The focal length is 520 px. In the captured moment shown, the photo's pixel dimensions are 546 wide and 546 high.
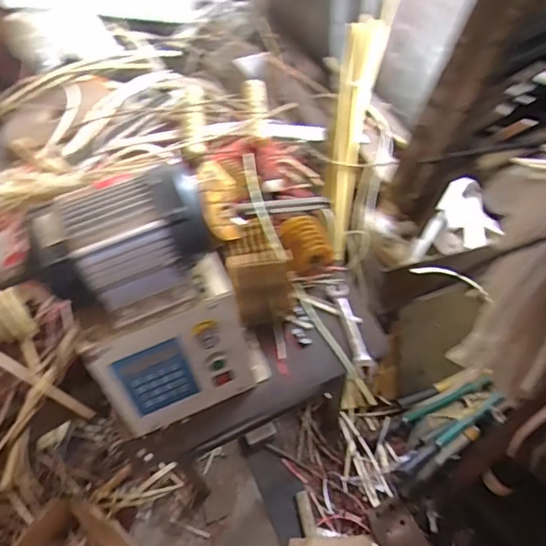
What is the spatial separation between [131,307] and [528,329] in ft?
1.641

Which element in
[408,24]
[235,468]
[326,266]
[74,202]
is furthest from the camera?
[408,24]

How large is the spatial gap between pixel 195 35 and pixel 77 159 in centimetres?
70.1

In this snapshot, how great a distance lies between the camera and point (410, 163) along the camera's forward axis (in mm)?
1208

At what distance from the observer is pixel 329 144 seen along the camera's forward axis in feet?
4.478

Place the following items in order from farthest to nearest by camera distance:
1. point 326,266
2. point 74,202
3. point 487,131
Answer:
1. point 326,266
2. point 487,131
3. point 74,202

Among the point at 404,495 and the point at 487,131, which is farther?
the point at 404,495

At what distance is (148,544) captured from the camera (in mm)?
1244

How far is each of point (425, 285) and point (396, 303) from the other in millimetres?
89

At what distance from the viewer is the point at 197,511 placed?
4.229 feet

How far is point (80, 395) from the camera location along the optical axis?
95.5 cm

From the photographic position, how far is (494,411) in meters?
1.153

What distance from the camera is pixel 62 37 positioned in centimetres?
130.6

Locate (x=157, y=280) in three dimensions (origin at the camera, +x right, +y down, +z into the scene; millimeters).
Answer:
(-152, 9, 679)

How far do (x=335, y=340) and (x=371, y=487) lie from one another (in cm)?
55.9

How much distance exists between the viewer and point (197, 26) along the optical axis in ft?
5.117

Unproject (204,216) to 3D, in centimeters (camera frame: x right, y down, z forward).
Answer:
(-11.6, -9.5, 87.4)

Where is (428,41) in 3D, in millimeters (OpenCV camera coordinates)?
(446, -663, 1481)

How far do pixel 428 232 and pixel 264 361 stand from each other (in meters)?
0.585

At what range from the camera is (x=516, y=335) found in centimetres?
63.9

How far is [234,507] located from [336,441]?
30.3 cm

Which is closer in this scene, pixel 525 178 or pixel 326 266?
pixel 525 178

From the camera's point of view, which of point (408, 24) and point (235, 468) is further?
point (408, 24)
